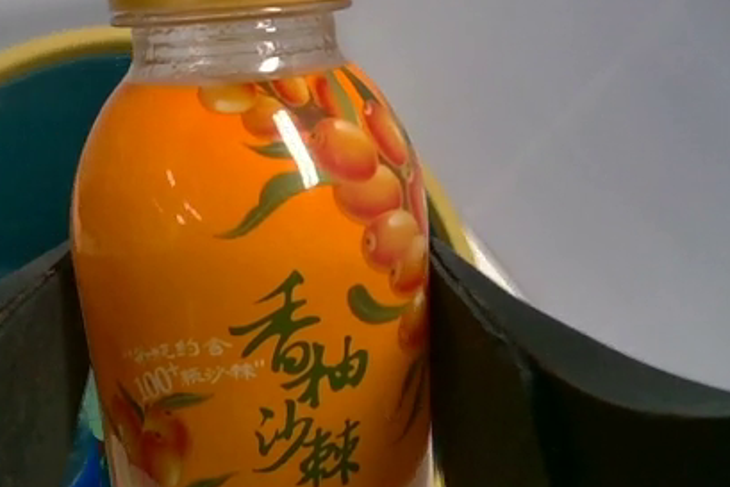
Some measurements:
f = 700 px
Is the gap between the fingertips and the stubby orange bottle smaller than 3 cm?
no
